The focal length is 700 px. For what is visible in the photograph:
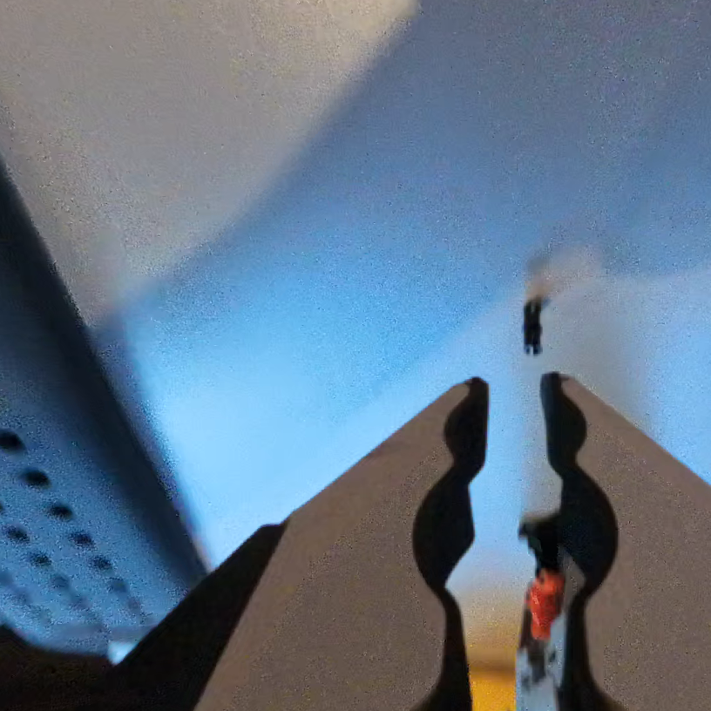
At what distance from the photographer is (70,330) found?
0.23 meters

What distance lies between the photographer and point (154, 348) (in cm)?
23.9

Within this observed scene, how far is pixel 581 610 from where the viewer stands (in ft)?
0.25

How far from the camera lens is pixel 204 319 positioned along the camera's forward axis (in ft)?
0.74

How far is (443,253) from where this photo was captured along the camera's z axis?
0.624ft

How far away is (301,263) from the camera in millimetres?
202

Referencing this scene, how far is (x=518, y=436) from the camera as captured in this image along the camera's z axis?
24.1 cm
